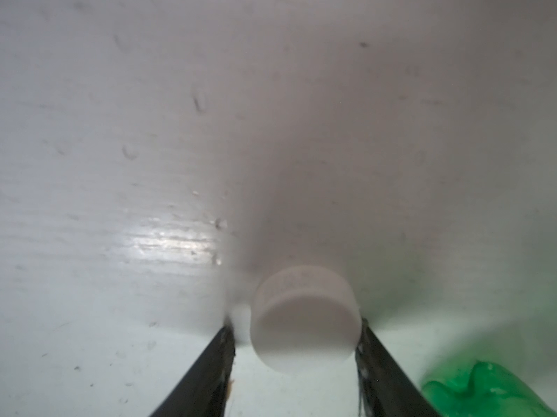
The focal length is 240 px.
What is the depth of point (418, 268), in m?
0.088
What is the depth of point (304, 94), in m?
0.063
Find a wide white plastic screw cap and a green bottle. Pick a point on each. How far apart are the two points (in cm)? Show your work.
Wide white plastic screw cap: at (304, 309), depth ≈ 7.7 cm
Green bottle: at (484, 391), depth ≈ 10.4 cm
Offset across the image ≈ 9.3 cm
Depth offset = 10.4 − 7.7 = 2.7 cm
Straight-line distance = √(offset across the image² + depth offset²) = √(9.3² + 2.7²) = 9.7 cm
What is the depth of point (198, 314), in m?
0.090
